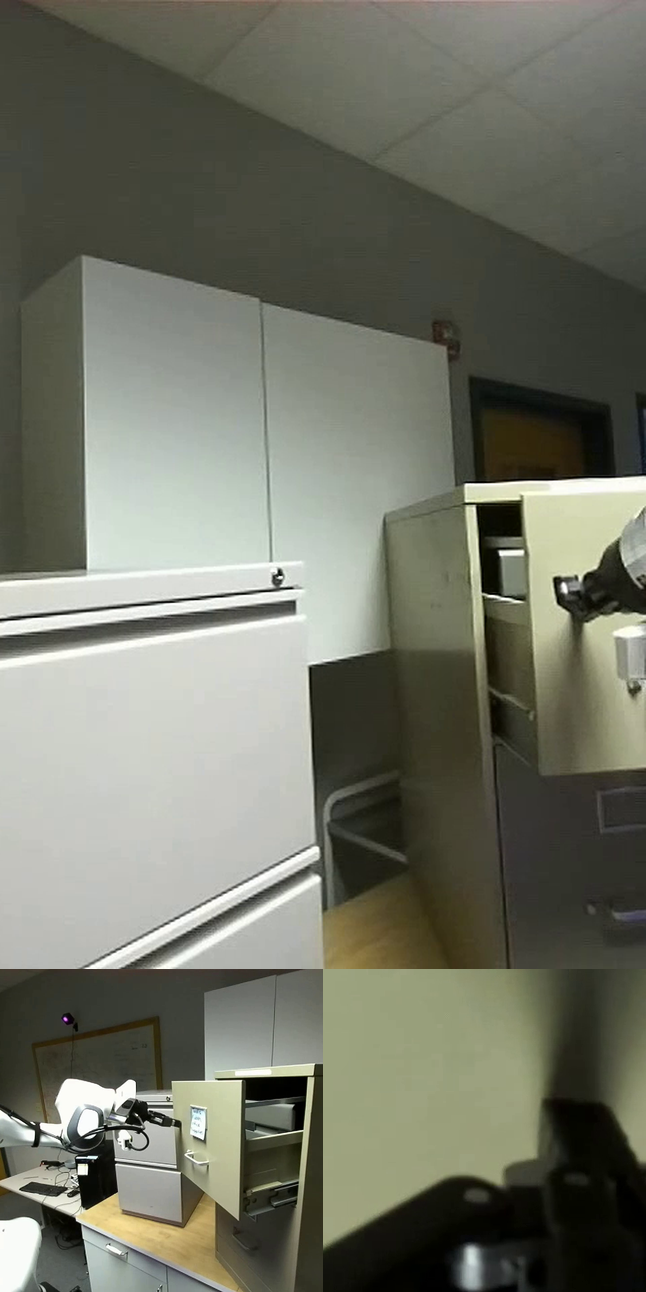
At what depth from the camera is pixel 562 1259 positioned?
99 mm

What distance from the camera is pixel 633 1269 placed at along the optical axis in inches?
3.86

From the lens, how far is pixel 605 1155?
0.465 ft

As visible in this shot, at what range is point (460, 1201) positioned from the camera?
11.8 cm
